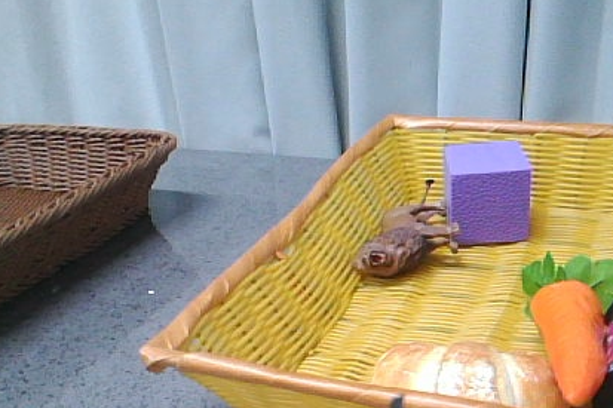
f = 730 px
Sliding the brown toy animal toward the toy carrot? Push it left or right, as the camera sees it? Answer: right
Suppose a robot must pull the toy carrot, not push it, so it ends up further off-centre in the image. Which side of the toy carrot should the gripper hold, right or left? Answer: right
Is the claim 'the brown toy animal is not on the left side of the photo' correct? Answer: yes
